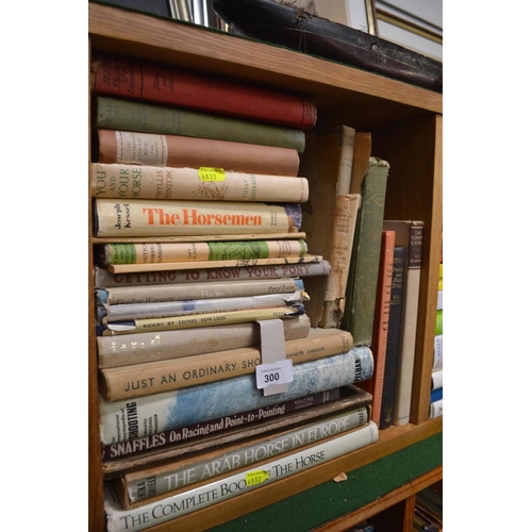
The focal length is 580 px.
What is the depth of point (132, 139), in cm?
50.7
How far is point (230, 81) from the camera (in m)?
0.550
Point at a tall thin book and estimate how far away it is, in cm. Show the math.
Pixel: (410, 312)
Endpoints: (403, 422), (410, 220)
Apparent size = sqrt((410 - 403)**2 + (422 - 220)**2) = 202 px
Actual size ~ 23.3 cm
Depth = focal length * actual size / apparent size = 580 * 23.3 / 202 = 66.9 cm
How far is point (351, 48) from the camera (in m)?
0.582
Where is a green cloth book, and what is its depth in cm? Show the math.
Pixel: (366, 255)
Endpoints: (355, 345), (377, 160)
Apparent size = sqrt((377 - 355)**2 + (345 - 160)**2) = 186 px
Actual size ~ 20.3 cm
Depth = focal length * actual size / apparent size = 580 * 20.3 / 186 = 63.3 cm
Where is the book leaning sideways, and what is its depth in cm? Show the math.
Pixel: (192, 217)
Endpoints: (96, 217), (300, 217)
Apparent size = 300 - 96 = 204 px
Actual size ~ 18.7 cm
Depth = focal length * actual size / apparent size = 580 * 18.7 / 204 = 53.2 cm
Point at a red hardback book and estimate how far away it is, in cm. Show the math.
Pixel: (199, 93)
Endpoints: (93, 69), (316, 116)
Apparent size = sqrt((316 - 93)**2 + (116 - 69)**2) = 228 px
Actual size ~ 20.5 cm
Depth = focal length * actual size / apparent size = 580 * 20.5 / 228 = 52.1 cm
